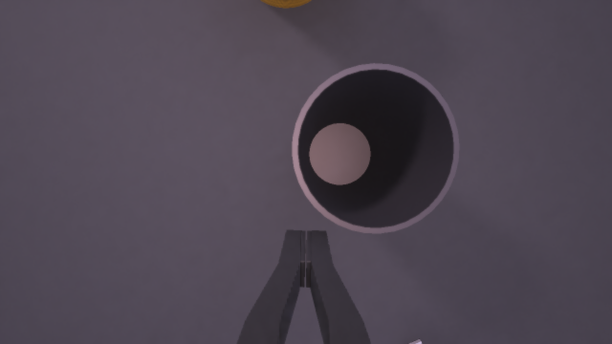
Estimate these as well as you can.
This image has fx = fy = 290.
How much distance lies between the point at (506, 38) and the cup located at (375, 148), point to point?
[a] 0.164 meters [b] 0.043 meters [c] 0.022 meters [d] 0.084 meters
[a]
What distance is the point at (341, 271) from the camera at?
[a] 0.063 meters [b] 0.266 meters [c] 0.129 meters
[b]
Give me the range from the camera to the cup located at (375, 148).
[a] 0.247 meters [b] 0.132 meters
[a]
